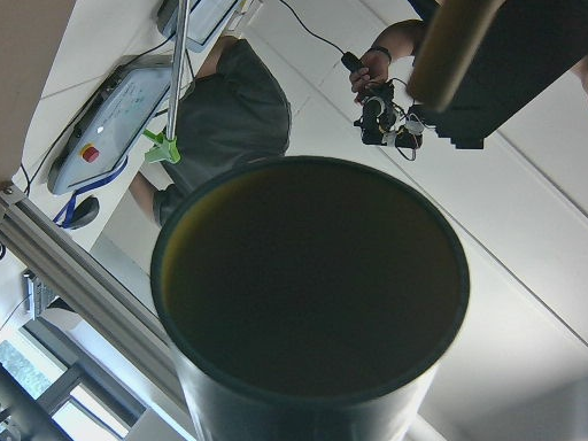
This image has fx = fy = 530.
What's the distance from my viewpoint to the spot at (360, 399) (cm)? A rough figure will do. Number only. 11
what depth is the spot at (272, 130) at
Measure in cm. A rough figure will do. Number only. 164
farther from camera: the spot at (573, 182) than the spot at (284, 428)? Yes
